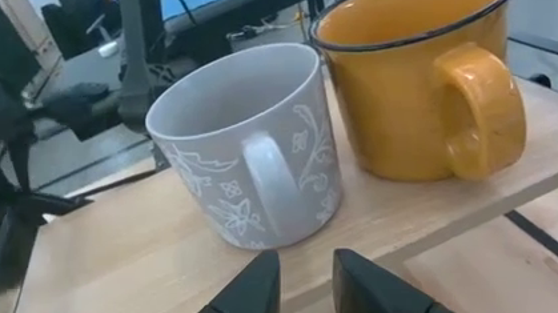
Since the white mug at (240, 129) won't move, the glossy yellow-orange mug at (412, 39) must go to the left in the image to meet it.
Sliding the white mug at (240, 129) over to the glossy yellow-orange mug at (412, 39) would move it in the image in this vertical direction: up.
